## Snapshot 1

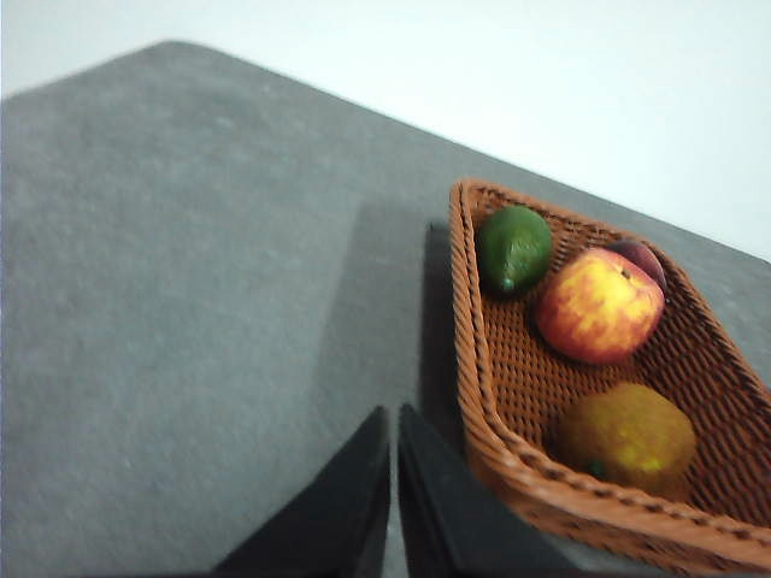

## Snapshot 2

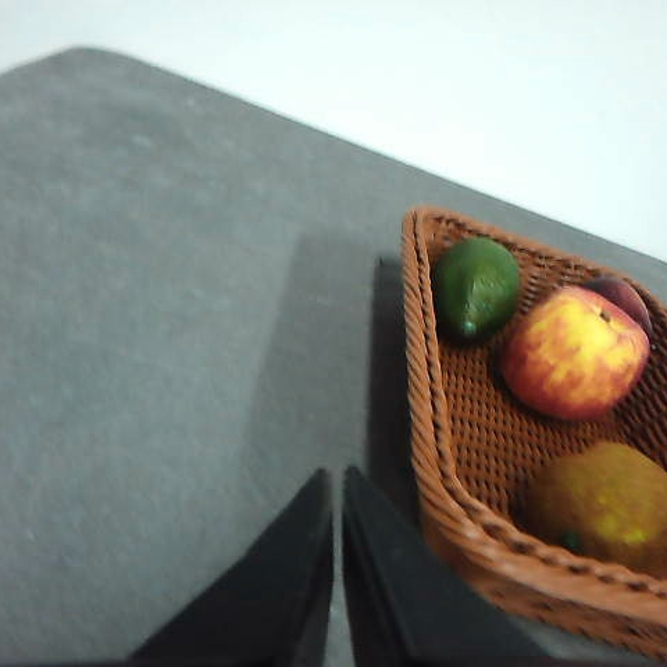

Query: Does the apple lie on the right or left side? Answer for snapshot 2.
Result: right
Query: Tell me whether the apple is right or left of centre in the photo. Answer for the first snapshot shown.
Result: right
